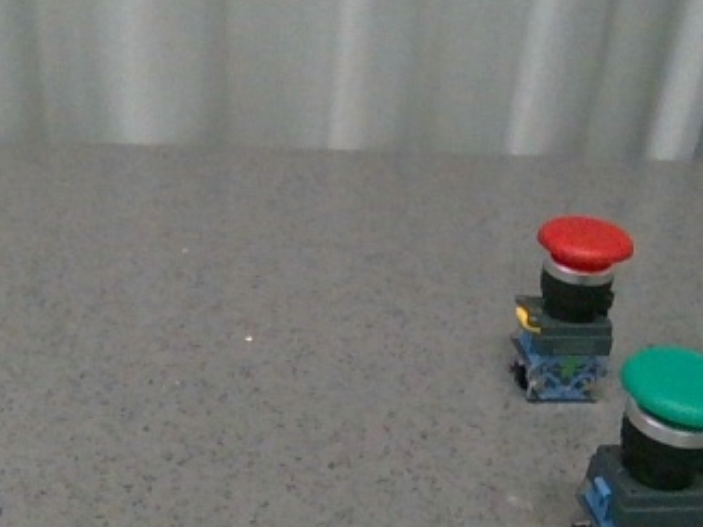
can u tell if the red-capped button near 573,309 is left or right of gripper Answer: Easy: right.
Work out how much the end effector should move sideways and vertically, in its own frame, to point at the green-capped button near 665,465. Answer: The alignment correction needed for the green-capped button near 665,465 in the tool frame is 11.9 centimeters right and 10.5 centimeters down.
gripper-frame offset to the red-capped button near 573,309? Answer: In the tool frame, the offset from the fingertips to the red-capped button near 573,309 is 12.6 centimeters right, 11.1 centimeters down and 23.9 centimeters forward.
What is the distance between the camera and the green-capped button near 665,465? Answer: Roughly 26.8 centimeters from the viewpoint.
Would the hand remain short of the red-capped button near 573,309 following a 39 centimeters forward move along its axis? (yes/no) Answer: No
